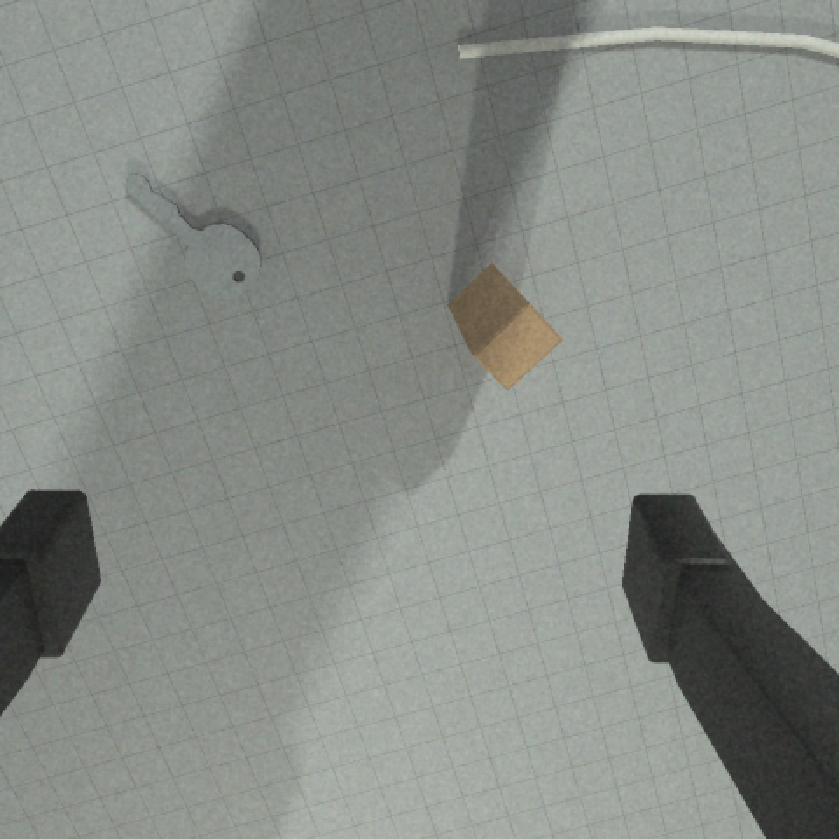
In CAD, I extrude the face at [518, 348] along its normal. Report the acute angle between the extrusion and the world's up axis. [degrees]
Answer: 0 degrees
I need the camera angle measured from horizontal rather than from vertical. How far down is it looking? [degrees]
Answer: 71 degrees
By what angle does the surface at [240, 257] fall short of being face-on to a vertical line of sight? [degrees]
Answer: 0 degrees
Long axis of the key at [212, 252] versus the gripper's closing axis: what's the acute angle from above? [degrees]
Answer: 44 degrees
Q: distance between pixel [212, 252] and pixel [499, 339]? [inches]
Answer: 4 inches
